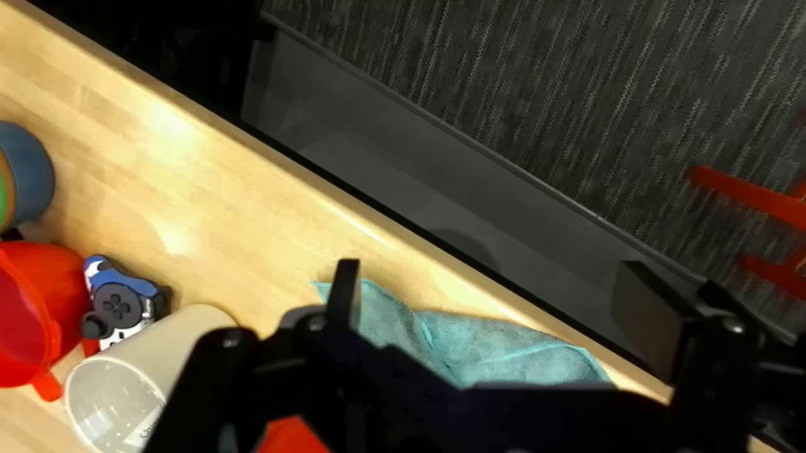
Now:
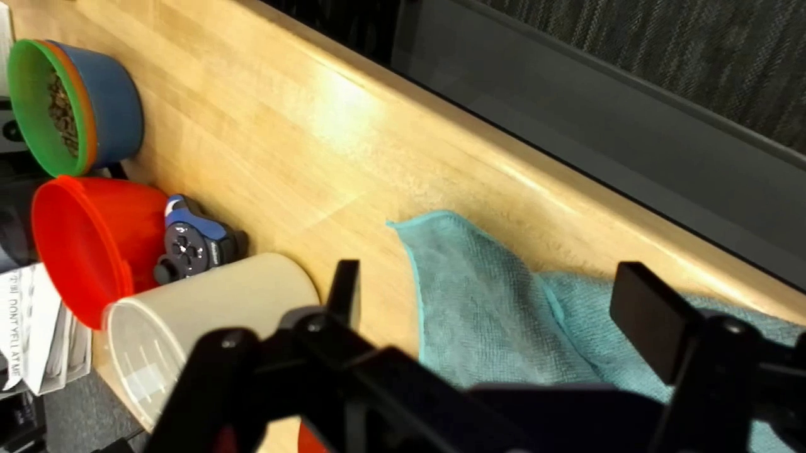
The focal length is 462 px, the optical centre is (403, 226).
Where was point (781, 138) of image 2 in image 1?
[553, 183]
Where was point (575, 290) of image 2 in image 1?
[438, 322]
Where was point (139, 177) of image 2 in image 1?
[39, 235]
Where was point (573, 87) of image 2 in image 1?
[409, 133]
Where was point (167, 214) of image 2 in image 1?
[92, 274]
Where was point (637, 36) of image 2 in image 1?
[457, 97]
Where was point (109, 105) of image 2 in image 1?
[27, 175]
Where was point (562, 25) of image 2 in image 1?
[400, 81]
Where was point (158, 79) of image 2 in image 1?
[80, 152]
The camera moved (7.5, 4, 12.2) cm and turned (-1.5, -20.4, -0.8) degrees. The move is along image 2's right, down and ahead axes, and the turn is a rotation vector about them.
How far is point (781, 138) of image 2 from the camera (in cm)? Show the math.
In image 1: (553, 183)
Lens distortion: small
Corrected for the turn = (553, 183) rotated by (1.5, 20.4, 0.8) degrees = (771, 164)
Shift in y = 164 − 138 = 26 px
Pixels from centre = 164 − 226 = -62 px
Depth = (focal length × move down − pixels from centre × move ahead) ÷ shift = (462 × 4 − (-62) × 12.2) ÷ 26 = (1848 − (-756.4)) ÷ 26 = 2604.4 ÷ 26 = 100.2 cm
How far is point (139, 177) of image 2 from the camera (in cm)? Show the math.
In image 1: (39, 235)
Lens distortion: small
Corrected for the turn = (39, 235) rotated by (1.5, 20.4, 0.8) degrees = (254, 219)
Shift in x = 254 − 139 = 115 px
Pixels from centre = 254 − 403 = -149 px
Depth = (focal length × move right − pixels from centre × move ahead) ÷ shift = (462 × 7.5 − (-149) × 12.2) ÷ 115 = (3465 − (-1817.8)) ÷ 115 = 5282.8 ÷ 115 = 45.9 cm
